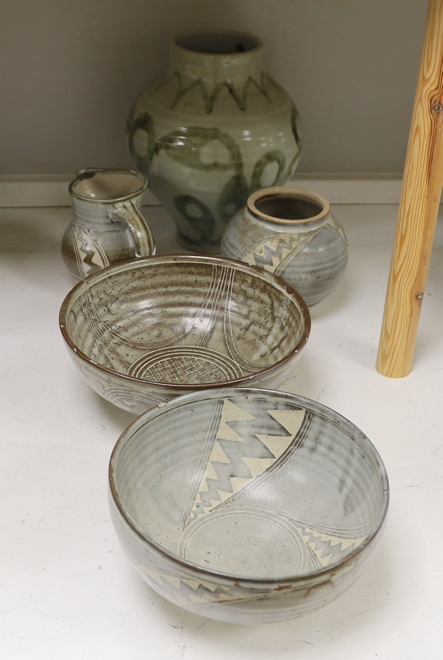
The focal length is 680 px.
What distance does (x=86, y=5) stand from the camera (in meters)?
1.37

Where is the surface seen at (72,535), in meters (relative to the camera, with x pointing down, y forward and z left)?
(0.24, 0.79, 0.17)

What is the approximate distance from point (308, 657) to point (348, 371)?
1.65 ft

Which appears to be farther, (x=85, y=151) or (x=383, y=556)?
(x=85, y=151)

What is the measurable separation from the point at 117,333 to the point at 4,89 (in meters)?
0.70

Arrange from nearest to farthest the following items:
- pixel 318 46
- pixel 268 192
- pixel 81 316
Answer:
pixel 81 316, pixel 268 192, pixel 318 46

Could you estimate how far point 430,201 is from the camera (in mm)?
944

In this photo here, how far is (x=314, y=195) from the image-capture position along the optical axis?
120 cm

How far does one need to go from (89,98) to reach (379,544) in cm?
111

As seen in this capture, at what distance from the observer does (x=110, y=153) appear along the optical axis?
1537 mm

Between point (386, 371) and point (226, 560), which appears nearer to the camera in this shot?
point (226, 560)

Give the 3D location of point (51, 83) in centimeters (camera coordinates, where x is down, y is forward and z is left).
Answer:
(-52, 144, 36)

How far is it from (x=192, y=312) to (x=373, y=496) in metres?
0.48

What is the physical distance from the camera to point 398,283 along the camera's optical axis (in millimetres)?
1018

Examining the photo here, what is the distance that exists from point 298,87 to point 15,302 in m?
0.78

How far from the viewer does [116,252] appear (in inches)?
45.8

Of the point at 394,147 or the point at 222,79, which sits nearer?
the point at 222,79

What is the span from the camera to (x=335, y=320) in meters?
1.22

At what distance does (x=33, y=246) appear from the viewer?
4.55 ft

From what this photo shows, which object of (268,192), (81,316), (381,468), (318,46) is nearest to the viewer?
(381,468)

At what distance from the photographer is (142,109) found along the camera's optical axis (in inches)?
49.4

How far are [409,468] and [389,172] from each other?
93 cm

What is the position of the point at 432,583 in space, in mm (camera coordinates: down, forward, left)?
(279, 752, -232)
